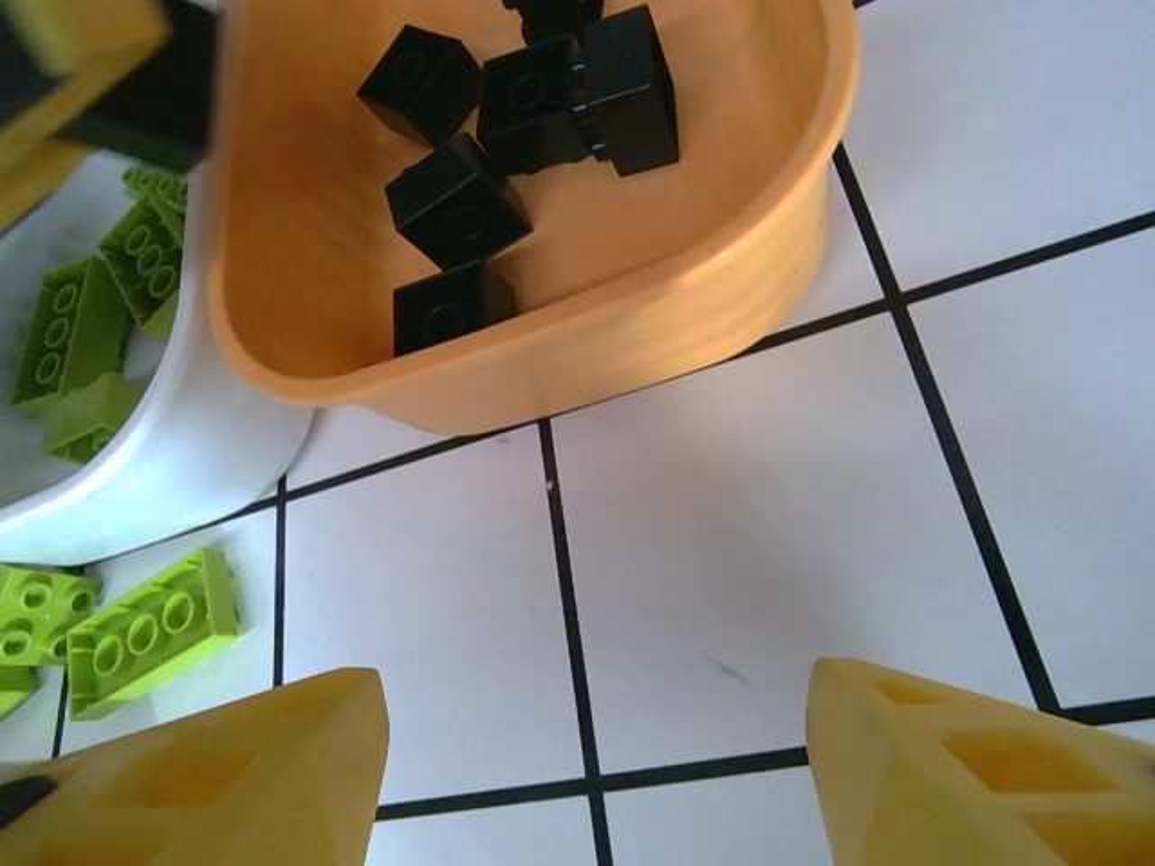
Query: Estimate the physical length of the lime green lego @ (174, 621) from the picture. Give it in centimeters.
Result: 6.5 cm
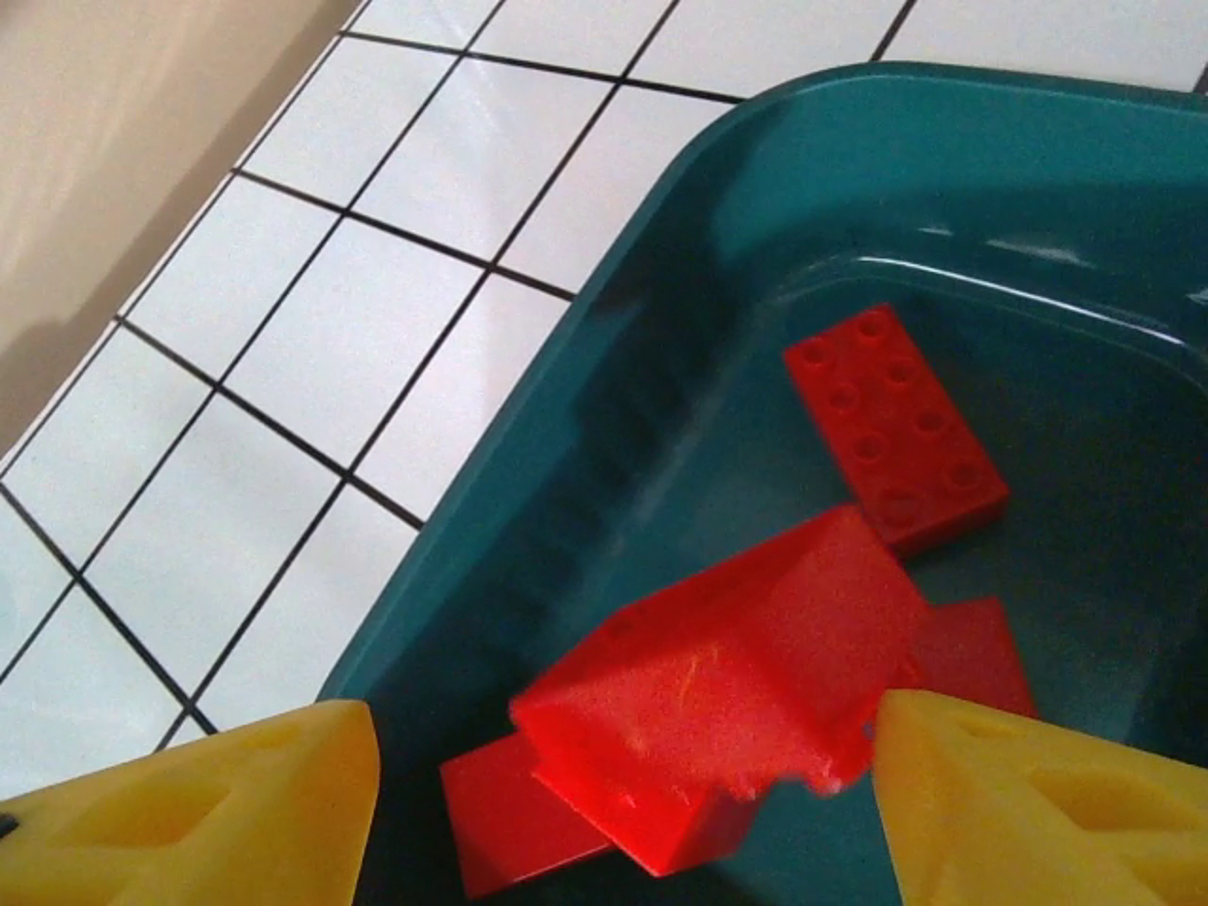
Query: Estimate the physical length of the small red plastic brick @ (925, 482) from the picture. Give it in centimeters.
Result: 6.4 cm
